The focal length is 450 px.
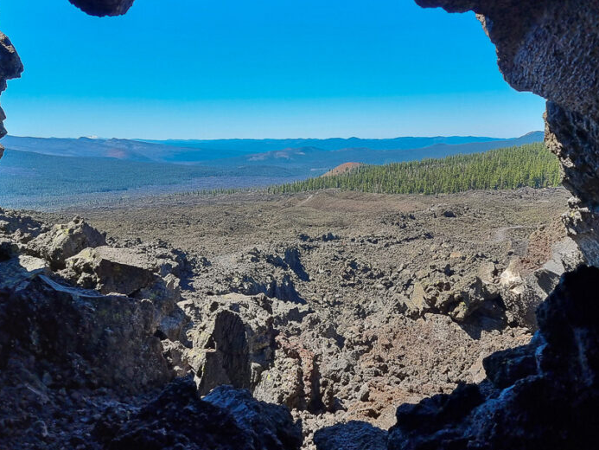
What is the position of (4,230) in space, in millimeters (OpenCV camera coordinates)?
(-7681, 153, 11569)

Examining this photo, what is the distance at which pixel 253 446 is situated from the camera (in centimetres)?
312

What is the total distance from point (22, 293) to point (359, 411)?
4.72 metres

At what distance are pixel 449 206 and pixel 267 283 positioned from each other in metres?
21.1

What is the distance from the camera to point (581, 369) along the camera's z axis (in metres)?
2.71

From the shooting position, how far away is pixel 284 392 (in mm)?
6745

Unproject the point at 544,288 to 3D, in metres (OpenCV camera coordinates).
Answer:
(4.71, 1.23, 8.58)

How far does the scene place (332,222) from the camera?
29.6 m

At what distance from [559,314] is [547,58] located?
3.31 meters

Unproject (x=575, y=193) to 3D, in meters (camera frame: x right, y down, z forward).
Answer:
(3.96, -0.45, 6.40)

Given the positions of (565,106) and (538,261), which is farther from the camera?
(538,261)

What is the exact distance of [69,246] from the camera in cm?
805

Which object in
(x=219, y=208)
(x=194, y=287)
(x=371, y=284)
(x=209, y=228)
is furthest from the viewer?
(x=219, y=208)

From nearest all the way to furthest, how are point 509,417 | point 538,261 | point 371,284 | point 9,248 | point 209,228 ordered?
point 509,417, point 9,248, point 538,261, point 371,284, point 209,228

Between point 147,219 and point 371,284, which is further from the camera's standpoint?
point 147,219

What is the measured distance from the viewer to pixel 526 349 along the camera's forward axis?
368cm

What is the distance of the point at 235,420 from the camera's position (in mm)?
3221

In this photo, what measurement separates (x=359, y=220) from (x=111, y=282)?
2491 cm

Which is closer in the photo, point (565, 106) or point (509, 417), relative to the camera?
point (509, 417)

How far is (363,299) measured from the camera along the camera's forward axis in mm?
15644

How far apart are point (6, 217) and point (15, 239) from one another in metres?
7.59

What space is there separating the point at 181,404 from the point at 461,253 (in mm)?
16931

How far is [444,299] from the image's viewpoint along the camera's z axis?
909cm
